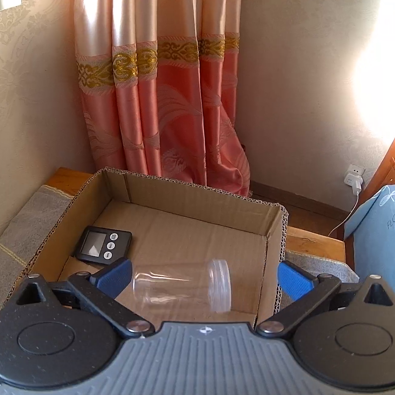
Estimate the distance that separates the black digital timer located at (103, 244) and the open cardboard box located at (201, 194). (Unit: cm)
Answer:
14.1 centimeters
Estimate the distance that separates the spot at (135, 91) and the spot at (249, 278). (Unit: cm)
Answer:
35.4 centimeters
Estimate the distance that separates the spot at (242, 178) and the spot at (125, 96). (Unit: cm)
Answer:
57.7 centimeters
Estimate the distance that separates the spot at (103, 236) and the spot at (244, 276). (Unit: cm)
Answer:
18.6 centimeters
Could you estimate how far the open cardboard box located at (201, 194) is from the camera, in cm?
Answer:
28.0 centimeters
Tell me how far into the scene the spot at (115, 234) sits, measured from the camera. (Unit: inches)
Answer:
11.0 inches
